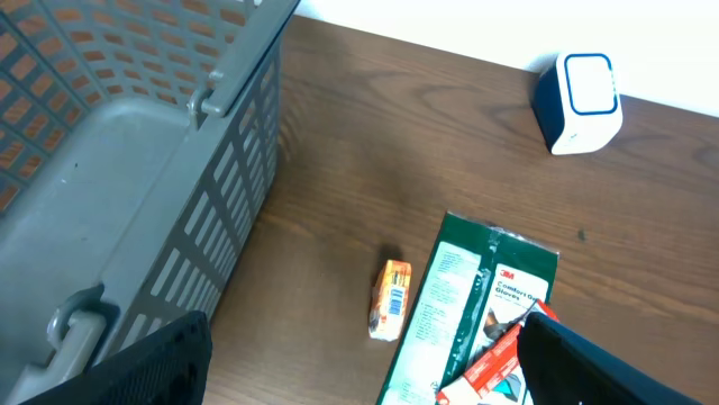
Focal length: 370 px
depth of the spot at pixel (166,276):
8.0 inches
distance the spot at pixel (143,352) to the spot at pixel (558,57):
21.8 inches
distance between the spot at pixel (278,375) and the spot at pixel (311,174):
9.1 inches
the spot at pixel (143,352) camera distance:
2.8 inches
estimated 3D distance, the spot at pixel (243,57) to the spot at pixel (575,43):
20.4 inches
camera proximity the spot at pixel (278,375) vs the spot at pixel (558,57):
the spot at pixel (278,375)
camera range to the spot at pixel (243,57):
8.1 inches
